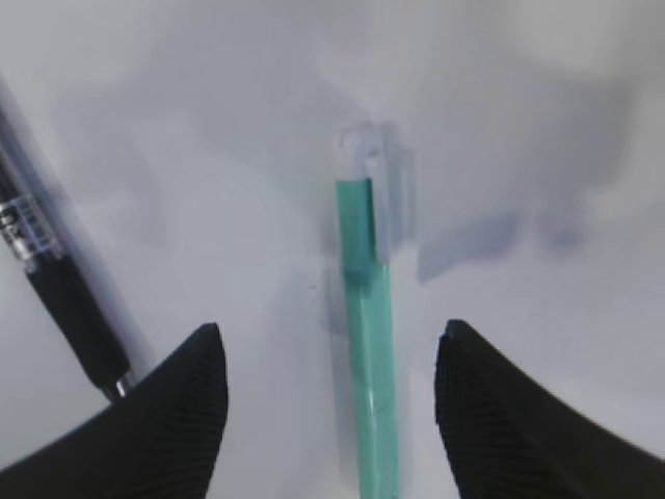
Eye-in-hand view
If a robot asked for the item further left, in the camera's view, chose wrongly, which did it take, the slim teal knife at (369, 313) or the black pen at (57, 301)?
=> The slim teal knife
In which direction, left or right, would the black pen at (57, 301) travel across the frame if it were brought toward the middle?
=> Right
